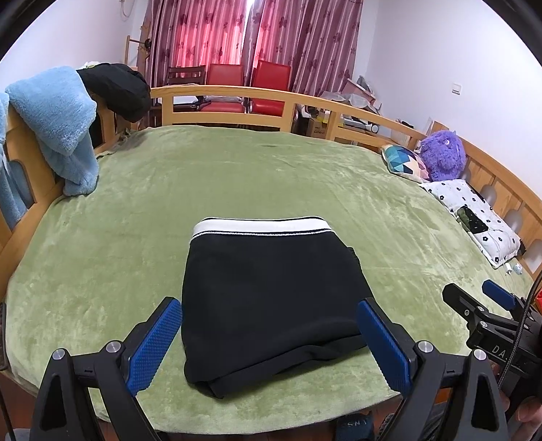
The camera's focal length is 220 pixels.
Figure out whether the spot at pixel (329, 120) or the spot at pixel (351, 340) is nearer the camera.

The spot at pixel (351, 340)

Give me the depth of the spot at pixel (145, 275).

36.9 cm

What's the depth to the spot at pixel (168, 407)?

19.8 cm

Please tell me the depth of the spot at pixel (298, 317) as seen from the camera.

29.9 cm

